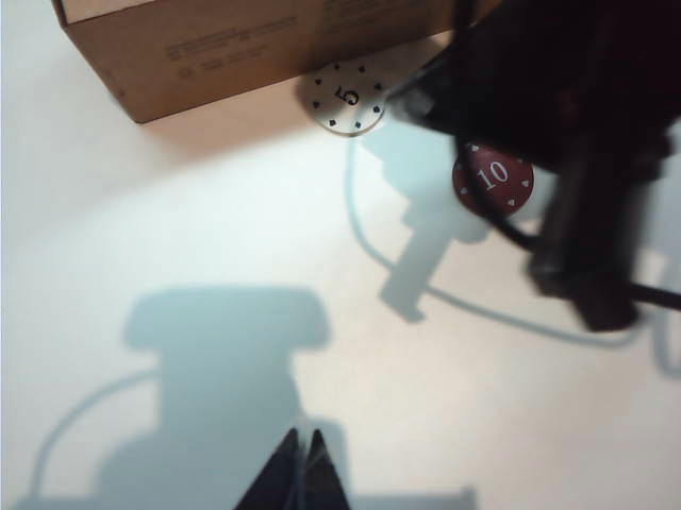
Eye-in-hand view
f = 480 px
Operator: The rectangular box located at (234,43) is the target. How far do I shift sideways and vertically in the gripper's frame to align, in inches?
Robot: 1.6 inches to the left / 2.3 inches up
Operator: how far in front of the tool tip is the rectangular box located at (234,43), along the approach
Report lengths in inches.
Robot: 6.4 inches
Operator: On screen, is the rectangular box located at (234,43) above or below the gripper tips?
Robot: above
